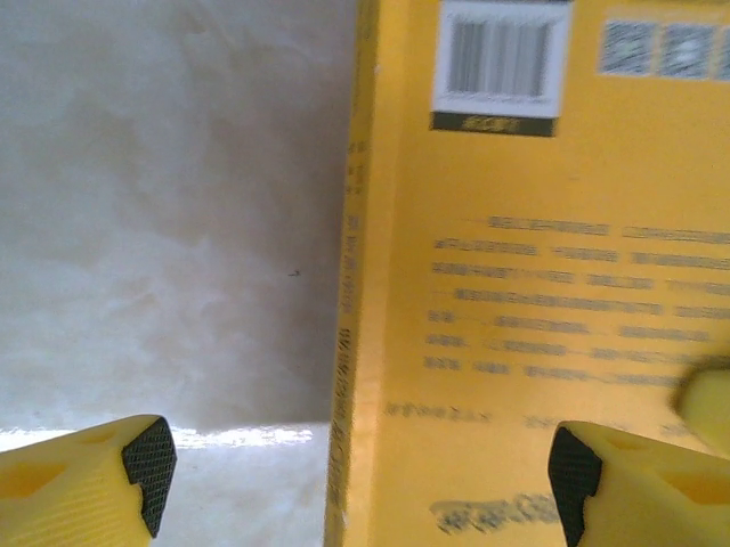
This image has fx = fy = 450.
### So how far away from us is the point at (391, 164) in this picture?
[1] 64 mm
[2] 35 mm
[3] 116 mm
[3]

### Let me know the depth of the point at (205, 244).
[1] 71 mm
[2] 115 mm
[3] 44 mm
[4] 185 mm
[4]

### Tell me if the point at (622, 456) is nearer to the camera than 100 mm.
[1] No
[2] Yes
[2]

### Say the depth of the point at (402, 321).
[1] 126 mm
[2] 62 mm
[1]

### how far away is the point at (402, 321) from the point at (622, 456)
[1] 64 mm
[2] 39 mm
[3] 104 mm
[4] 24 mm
[1]

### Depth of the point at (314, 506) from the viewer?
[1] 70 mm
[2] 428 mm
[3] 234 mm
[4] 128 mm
[3]

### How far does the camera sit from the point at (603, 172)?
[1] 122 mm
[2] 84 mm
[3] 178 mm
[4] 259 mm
[1]

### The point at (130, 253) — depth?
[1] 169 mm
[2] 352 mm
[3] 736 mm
[1]

